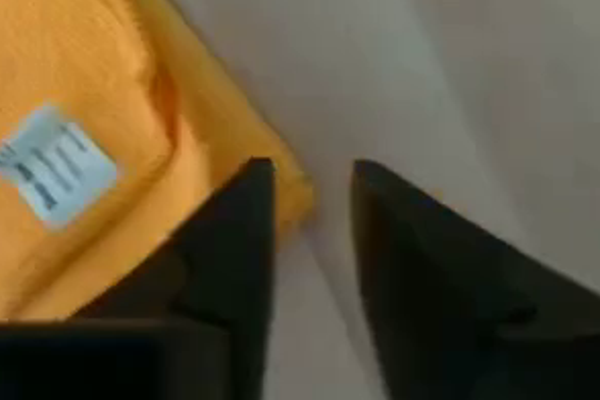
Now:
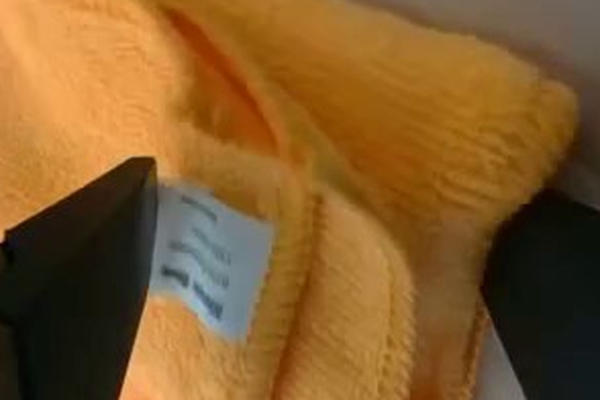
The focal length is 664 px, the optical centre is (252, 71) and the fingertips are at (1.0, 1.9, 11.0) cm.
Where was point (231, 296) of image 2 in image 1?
[68, 200]
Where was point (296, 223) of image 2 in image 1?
[140, 174]
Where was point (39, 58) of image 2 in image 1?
out of view
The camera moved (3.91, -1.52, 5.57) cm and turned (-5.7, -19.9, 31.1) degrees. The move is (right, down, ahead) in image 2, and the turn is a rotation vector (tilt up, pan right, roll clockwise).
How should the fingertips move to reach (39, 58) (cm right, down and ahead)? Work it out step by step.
Same point in image 1: out of view, so can't triangulate
Estimated depth ≈ 13.7 cm
Right of the camera = (x - centre x) · depth / focal length = (39 - 252) · 13.7 / 664 = -4.4 cm
Down from the camera = (y - centre y) · depth / focal length = (58 - 71) · 13.7 / 664 = -0.3 cm
From the fingertips = (right, down, depth) - fingertips = (-4.4, -0.3, 13.7) - (1.0, 1.9, 11.0) = (-5.4, -2.2, 2.7) cm
Between the fingers? no
